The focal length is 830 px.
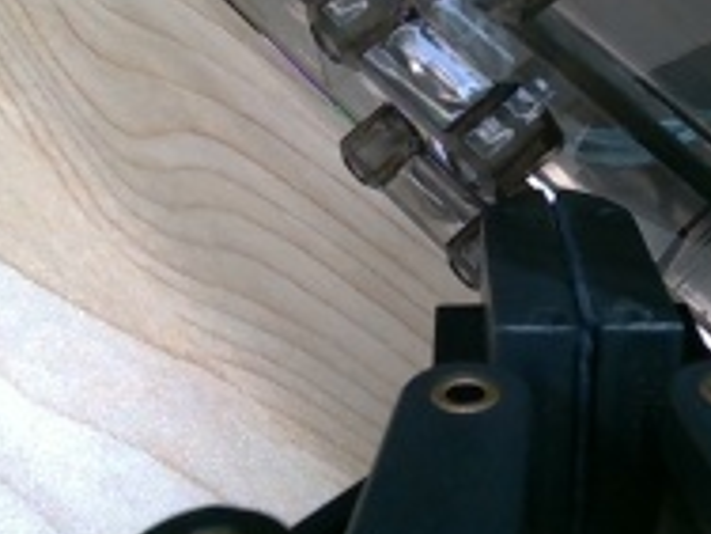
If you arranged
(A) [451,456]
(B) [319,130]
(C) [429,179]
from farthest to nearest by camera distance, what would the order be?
(B) [319,130]
(C) [429,179]
(A) [451,456]

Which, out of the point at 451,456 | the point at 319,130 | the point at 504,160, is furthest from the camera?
the point at 319,130

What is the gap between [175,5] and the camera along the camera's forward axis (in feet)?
0.573

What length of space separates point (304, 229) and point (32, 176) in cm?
5.4

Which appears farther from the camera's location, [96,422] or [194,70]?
[194,70]

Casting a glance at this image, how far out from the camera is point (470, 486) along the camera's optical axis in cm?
6.0

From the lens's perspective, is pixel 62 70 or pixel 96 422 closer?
pixel 96 422

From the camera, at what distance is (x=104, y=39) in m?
0.174

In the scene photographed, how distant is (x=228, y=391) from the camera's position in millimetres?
147

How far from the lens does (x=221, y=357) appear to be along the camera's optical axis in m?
0.149

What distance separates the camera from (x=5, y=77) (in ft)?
0.569

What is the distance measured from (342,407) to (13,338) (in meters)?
0.059

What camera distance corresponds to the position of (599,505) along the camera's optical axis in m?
0.077

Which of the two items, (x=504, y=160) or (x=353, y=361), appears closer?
(x=504, y=160)

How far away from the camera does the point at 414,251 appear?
151 millimetres

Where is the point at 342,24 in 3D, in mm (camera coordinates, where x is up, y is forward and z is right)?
(30, 102, -1)

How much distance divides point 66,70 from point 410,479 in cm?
13.8

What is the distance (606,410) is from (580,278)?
1.3 cm

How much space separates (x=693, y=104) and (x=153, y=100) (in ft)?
0.396

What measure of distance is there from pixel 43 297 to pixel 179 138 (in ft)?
0.123

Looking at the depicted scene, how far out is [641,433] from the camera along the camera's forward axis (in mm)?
75

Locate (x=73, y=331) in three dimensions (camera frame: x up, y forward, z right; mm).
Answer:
(-11, 154, -48)

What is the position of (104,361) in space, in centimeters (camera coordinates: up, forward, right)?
(-1.6, 15.2, -4.2)
